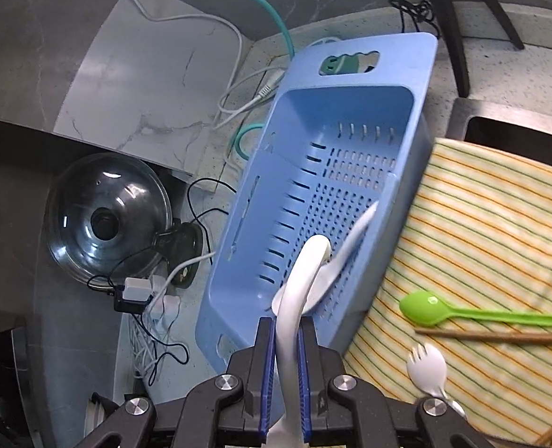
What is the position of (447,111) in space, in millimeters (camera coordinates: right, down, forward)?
(171, -118, 244)

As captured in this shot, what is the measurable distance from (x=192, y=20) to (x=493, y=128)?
19.14 inches

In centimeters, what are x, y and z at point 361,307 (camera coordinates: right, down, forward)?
(7.0, 6.8, 22.3)

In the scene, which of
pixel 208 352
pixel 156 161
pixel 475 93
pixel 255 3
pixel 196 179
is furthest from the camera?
pixel 196 179

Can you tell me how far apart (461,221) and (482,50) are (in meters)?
0.213

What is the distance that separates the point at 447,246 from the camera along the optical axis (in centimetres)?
19.0

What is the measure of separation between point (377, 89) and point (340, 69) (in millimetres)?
56

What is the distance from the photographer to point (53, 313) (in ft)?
1.948

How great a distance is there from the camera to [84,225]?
0.545 m

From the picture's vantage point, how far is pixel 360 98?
0.247 meters

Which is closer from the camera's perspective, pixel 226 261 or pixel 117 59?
pixel 226 261

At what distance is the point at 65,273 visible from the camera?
23.88 inches

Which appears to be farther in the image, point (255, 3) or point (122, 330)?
point (122, 330)

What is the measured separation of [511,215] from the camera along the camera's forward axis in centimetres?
15.7

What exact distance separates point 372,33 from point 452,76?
134 millimetres

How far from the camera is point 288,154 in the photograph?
33.8cm

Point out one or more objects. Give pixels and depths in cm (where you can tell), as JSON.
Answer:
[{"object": "green spoon", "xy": [473, 312], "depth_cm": 16.2}, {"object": "blue basket", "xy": [331, 121], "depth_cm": 32.4}, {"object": "white ceramic soup spoon", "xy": [291, 323], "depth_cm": 10.9}, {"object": "glass pot lid", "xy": [107, 215]}, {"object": "striped cloth", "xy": [520, 229], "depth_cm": 15.0}, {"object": "white spork", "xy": [428, 370], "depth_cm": 17.3}]

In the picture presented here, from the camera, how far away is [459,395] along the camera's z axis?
15.1cm
